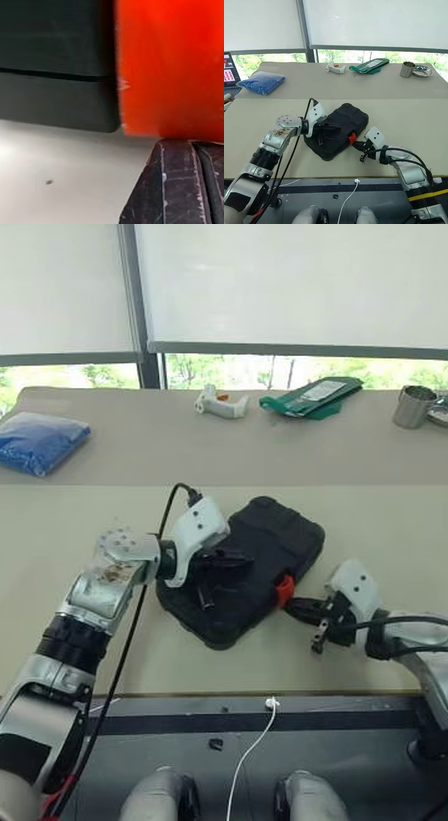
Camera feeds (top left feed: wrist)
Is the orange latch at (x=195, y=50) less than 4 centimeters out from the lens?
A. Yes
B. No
B
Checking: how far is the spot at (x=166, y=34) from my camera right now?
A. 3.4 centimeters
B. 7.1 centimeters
B
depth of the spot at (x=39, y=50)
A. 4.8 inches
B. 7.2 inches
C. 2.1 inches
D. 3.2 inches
D
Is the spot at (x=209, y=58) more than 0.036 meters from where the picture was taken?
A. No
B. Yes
B
